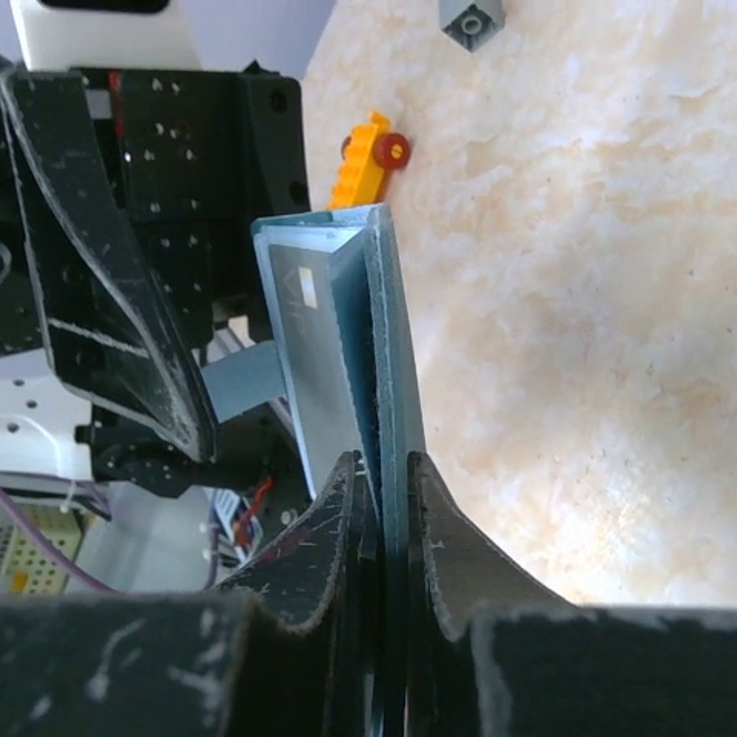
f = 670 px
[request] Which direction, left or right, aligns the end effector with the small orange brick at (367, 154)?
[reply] left
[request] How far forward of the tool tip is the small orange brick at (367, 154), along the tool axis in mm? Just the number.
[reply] 371
